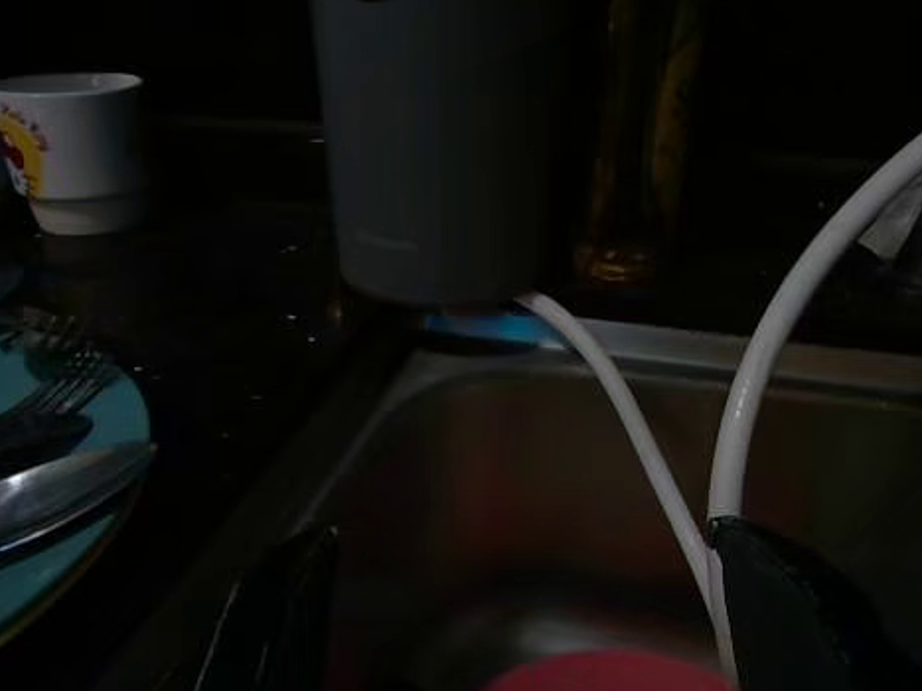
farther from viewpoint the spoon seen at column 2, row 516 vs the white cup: the white cup
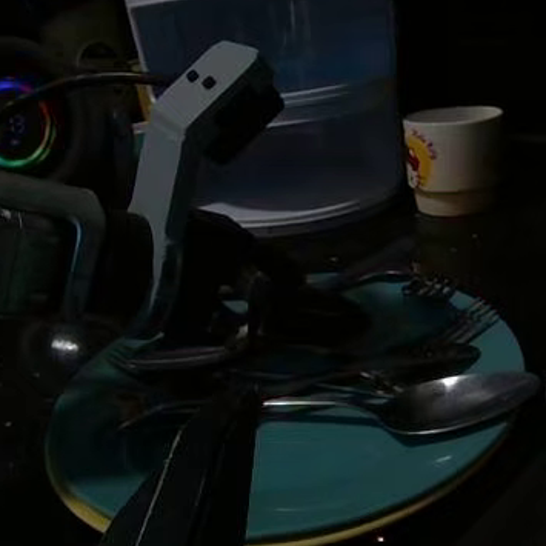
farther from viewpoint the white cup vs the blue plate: the white cup
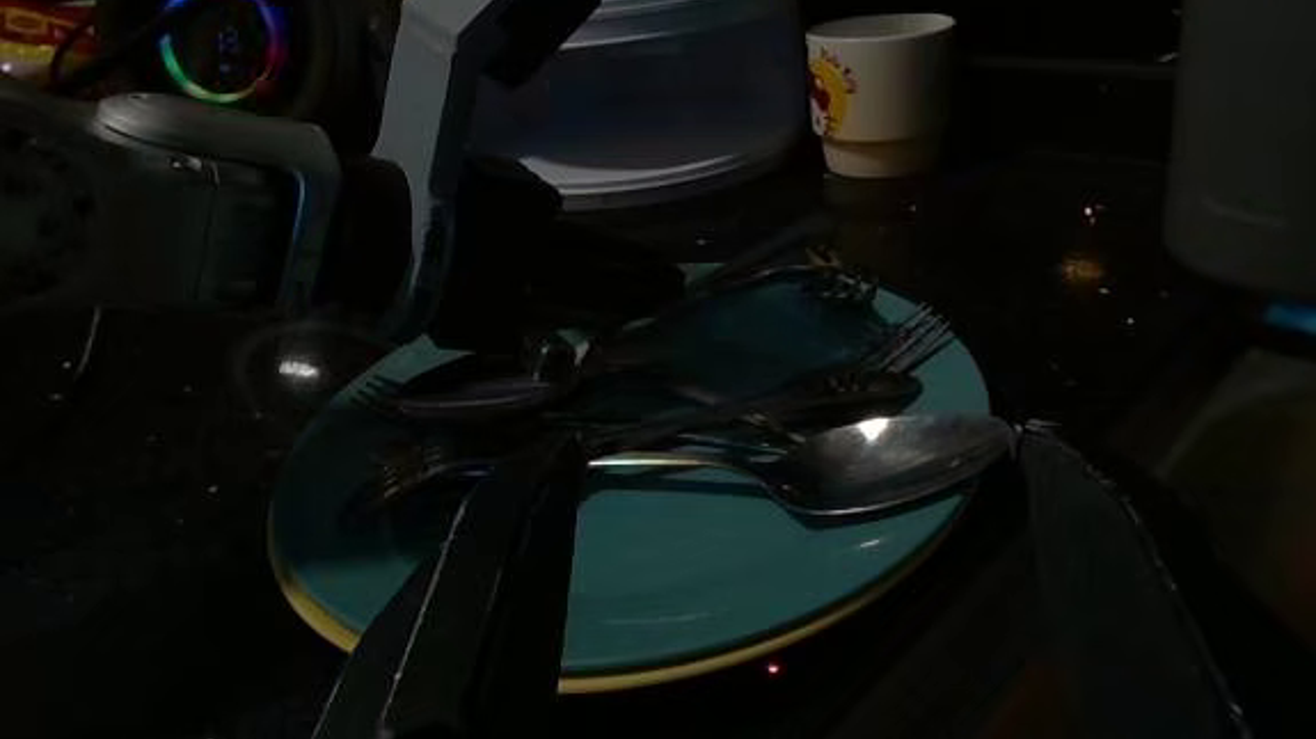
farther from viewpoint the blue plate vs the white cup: the white cup
